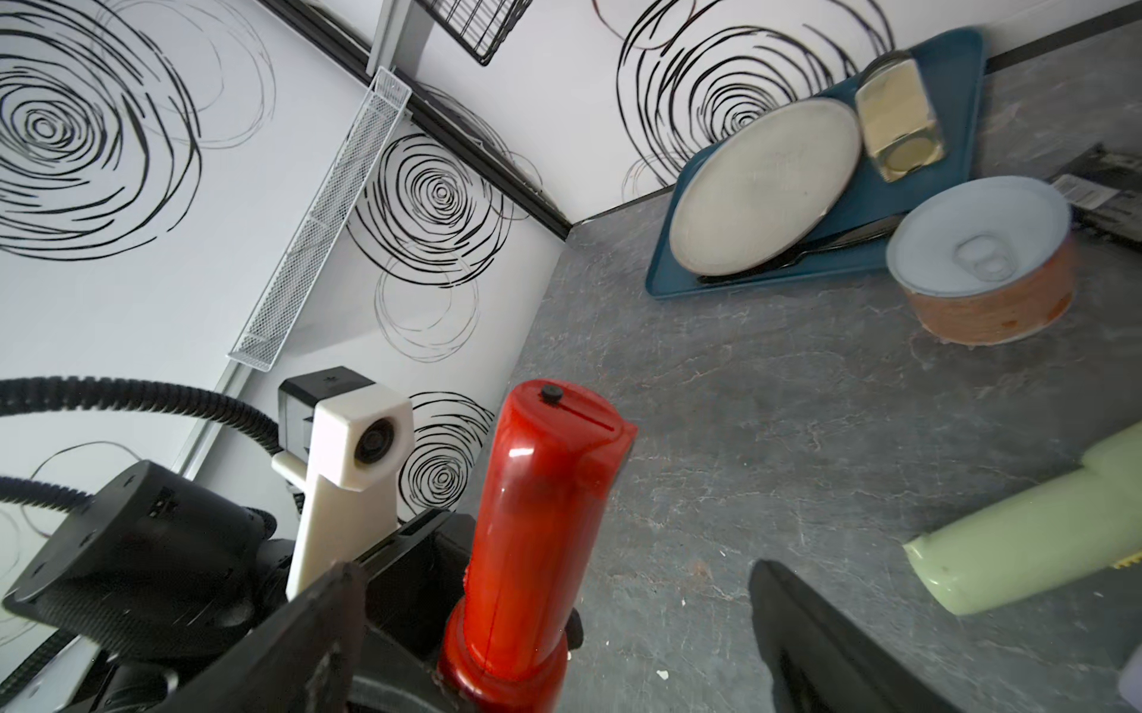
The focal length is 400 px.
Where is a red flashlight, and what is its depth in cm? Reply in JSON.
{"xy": [565, 439], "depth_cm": 9.9}
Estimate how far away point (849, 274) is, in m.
0.338
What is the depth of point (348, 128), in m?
0.658
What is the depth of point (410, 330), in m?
0.728
